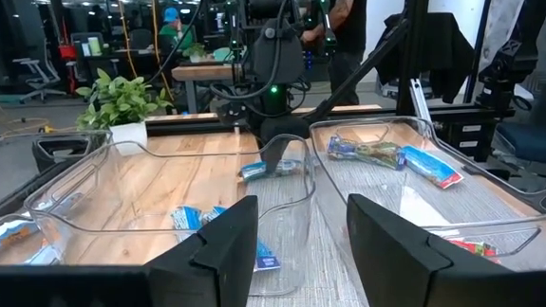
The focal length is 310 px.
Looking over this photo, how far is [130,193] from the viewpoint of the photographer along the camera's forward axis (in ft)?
1.614

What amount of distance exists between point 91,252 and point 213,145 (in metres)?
0.349

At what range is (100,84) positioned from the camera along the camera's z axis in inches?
22.84

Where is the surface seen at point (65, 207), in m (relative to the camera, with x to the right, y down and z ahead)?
(-0.310, 0.082, 0.459)

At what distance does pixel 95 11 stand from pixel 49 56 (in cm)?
99.6

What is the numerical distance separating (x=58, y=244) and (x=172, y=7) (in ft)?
12.527

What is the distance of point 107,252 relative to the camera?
0.364 meters

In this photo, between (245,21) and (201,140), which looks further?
(201,140)

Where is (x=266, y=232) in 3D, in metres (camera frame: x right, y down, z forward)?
(-0.008, 0.100, 0.388)

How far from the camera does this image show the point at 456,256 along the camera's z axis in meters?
0.062

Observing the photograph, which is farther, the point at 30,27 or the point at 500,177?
the point at 30,27

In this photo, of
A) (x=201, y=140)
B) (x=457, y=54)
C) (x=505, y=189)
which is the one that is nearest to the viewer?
(x=505, y=189)

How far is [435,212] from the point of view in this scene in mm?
411

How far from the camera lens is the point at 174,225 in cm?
39.9

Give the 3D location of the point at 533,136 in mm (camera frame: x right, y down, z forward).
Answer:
(1469, -94, 1699)

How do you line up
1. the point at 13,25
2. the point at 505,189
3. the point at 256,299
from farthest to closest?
the point at 13,25 > the point at 505,189 > the point at 256,299

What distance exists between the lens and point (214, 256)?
64 mm

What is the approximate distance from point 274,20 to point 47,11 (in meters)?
4.996

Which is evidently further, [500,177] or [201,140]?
[201,140]

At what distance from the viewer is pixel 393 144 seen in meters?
0.610

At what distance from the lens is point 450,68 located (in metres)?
2.537

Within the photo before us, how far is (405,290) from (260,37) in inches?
13.66

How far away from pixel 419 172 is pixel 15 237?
580mm
